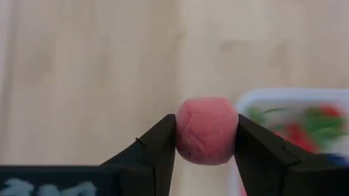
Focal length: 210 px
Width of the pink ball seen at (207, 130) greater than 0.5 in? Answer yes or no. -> Yes.
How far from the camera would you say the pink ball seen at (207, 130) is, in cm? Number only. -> 8.9
